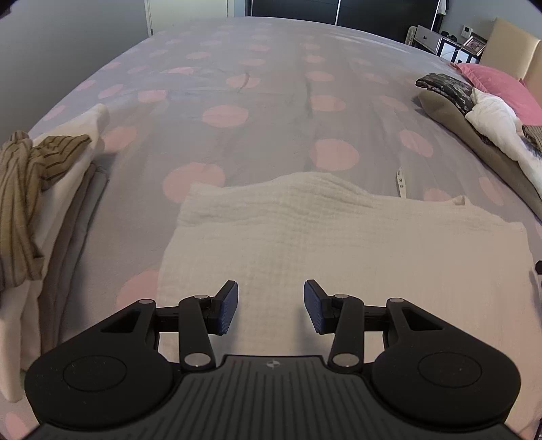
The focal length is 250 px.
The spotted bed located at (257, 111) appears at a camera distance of 384 millimeters.
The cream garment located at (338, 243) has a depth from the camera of 230 millimeters.
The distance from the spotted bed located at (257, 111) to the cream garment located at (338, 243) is 271 millimeters.
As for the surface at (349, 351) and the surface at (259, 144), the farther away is the surface at (259, 144).
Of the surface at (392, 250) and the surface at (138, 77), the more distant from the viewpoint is the surface at (138, 77).
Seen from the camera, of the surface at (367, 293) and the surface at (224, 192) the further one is the surface at (224, 192).
